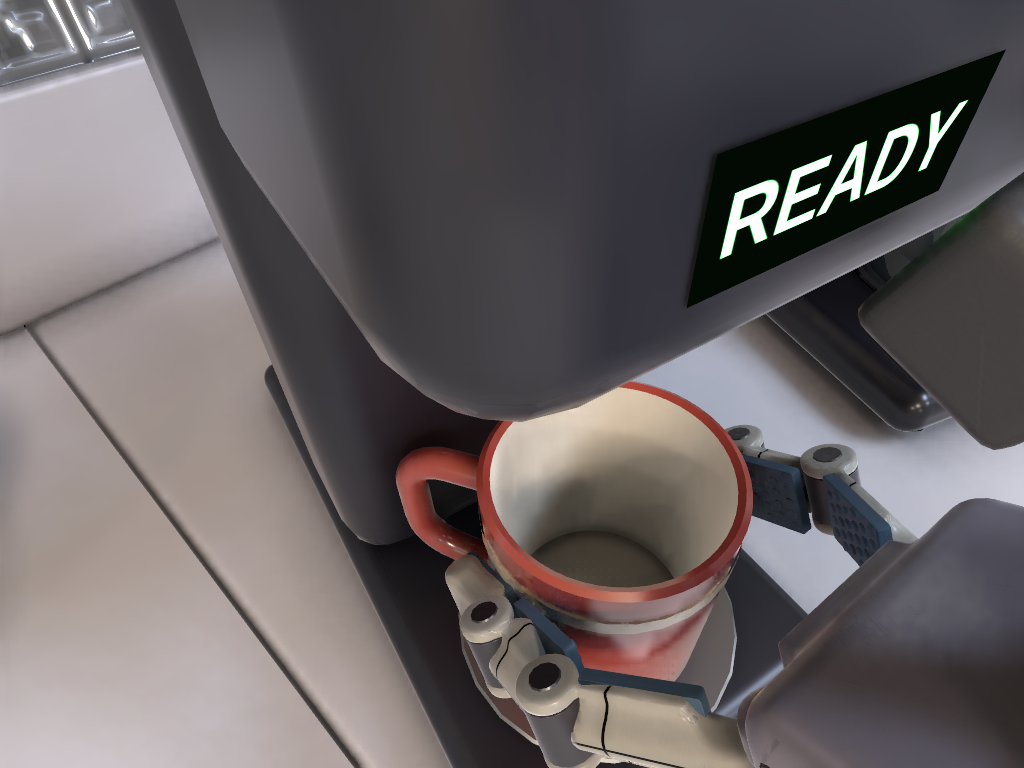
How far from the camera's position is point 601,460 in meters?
0.239

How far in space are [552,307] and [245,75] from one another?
48 mm

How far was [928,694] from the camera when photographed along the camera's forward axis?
9.7cm

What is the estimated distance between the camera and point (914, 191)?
0.084 metres

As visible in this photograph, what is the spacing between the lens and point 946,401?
77 mm

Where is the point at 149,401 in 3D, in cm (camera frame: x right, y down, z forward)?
(-22.2, 1.1, 38.8)

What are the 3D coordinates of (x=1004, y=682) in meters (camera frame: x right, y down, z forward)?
(0.073, 0.045, 0.095)

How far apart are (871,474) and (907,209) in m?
0.286

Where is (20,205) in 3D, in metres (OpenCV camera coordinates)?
(-0.316, -0.115, 0.408)

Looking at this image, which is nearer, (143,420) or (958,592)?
(958,592)

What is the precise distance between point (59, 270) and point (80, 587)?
0.251 m

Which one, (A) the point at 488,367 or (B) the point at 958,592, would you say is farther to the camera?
(B) the point at 958,592

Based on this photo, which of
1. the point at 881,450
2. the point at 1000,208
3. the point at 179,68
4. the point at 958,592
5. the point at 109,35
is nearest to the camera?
the point at 1000,208

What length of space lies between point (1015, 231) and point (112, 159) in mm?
510

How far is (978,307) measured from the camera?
2.70 inches

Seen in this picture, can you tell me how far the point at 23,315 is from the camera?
0.439 m

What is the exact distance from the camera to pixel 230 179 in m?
0.150

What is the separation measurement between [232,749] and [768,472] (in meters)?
0.228

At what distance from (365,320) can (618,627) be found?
128 millimetres

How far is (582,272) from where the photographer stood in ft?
0.199

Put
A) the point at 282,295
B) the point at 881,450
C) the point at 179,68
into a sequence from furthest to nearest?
the point at 881,450, the point at 282,295, the point at 179,68

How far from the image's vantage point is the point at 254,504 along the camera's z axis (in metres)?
0.331

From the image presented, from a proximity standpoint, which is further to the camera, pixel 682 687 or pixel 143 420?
pixel 143 420
